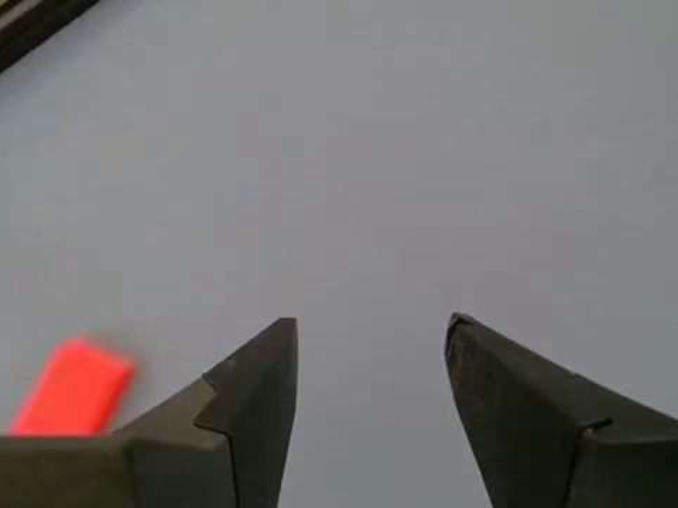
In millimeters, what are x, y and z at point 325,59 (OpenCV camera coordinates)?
(-8, -108, 255)

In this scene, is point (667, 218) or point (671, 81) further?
point (671, 81)

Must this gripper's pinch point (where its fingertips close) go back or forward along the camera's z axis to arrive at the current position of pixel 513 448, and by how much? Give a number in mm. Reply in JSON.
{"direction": "back", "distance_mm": 36}

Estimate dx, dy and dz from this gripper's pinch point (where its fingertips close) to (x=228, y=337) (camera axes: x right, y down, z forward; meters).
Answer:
(-0.057, 0.017, 0.092)

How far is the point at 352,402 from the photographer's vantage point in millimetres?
195

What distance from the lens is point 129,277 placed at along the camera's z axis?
0.209 meters

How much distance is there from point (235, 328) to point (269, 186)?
7.2cm

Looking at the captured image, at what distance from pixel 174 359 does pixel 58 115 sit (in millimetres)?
146

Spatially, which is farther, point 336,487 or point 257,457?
point 336,487

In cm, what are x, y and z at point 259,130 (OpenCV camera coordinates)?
(-4.2, -6.5, 23.9)

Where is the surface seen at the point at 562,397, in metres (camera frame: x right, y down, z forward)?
(0.032, 0.021, 0.066)

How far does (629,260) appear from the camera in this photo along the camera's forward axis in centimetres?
22.2

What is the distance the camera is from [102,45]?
25.4 centimetres

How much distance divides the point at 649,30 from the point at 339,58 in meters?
0.180

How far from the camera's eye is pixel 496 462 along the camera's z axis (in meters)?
0.080

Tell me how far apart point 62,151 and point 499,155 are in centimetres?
22.4

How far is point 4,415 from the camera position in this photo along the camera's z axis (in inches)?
7.35

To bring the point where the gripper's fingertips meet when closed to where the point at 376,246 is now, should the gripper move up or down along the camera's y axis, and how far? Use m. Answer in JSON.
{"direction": "up", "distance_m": 0.024}

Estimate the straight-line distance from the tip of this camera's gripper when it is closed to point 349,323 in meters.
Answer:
0.097

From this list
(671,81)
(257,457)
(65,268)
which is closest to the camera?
(257,457)

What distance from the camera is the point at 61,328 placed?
7.86 inches

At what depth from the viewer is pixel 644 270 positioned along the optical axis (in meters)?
0.220

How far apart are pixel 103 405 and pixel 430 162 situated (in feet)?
0.613

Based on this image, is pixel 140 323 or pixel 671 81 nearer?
pixel 140 323

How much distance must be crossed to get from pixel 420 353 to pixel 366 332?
0.083ft

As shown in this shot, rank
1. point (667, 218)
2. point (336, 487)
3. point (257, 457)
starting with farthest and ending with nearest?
point (667, 218) → point (336, 487) → point (257, 457)

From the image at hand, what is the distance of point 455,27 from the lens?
0.867 feet
